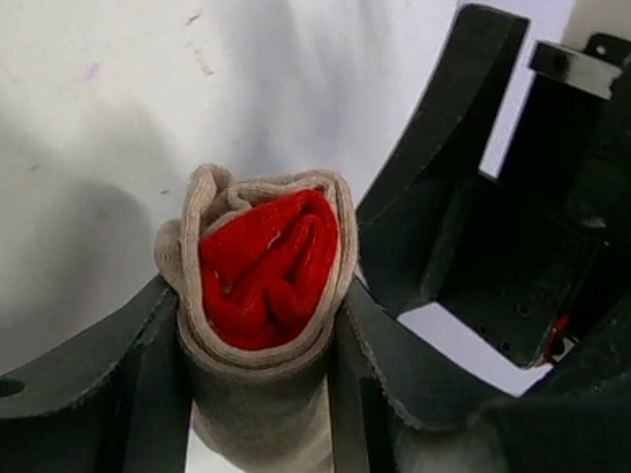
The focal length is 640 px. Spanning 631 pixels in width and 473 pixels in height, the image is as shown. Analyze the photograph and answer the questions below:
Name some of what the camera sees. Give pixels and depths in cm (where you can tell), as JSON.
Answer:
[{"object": "beige roll", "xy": [260, 436]}, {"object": "red sock", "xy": [266, 264], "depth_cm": 12.6}]

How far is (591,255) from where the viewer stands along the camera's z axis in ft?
0.595

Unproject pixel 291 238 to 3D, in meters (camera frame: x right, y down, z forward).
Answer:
(-0.005, 0.000, 0.129)

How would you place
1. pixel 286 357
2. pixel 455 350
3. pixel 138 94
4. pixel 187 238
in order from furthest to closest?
pixel 455 350 > pixel 138 94 > pixel 187 238 > pixel 286 357

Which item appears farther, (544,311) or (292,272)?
(544,311)

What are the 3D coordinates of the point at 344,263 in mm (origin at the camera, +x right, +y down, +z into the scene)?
(6, 5, 132)

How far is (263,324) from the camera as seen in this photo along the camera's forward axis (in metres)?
0.102

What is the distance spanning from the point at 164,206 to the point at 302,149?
0.125 meters

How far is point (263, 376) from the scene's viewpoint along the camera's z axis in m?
0.082

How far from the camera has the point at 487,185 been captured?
0.204 metres

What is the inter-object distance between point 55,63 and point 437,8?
1.791ft

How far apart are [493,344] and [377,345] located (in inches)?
4.89

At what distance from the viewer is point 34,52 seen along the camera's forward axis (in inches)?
5.22

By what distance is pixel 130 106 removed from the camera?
170 mm

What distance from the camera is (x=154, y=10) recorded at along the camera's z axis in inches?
6.78

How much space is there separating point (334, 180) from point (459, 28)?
79mm

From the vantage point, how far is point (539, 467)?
0.106 feet

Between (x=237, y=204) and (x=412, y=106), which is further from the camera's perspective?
(x=412, y=106)
